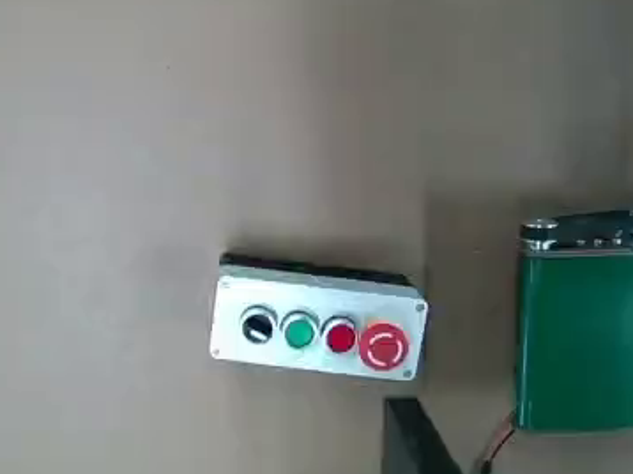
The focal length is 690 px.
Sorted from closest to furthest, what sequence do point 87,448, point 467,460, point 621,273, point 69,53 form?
point 69,53 < point 621,273 < point 87,448 < point 467,460

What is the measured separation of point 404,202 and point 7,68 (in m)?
0.36

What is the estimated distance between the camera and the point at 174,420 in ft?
2.12

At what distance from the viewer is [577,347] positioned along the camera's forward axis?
60.4 cm

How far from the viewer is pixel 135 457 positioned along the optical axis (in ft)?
2.13

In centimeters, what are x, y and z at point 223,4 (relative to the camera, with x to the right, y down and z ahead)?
(-7.7, -19.5, 55.8)

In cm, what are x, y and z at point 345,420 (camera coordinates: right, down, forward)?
(2.5, 17.1, 66.7)

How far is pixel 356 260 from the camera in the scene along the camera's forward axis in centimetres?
62.9

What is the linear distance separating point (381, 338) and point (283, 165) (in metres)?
0.17

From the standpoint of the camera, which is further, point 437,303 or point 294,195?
point 437,303

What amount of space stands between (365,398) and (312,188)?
20.7 cm

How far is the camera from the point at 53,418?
631mm

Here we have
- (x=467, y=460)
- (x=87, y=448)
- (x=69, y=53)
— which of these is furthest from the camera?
(x=467, y=460)

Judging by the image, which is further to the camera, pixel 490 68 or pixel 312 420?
pixel 312 420

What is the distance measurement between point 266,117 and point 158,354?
0.782 feet

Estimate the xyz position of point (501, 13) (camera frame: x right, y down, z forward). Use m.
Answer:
(0.154, -0.189, 0.590)

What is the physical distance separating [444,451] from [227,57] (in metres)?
0.49

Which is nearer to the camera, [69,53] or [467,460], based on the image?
[69,53]

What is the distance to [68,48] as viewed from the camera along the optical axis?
55.0 cm

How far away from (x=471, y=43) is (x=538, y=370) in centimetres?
27.9

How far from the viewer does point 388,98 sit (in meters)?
0.60

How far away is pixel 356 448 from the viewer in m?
0.68

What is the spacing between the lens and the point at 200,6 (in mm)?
556
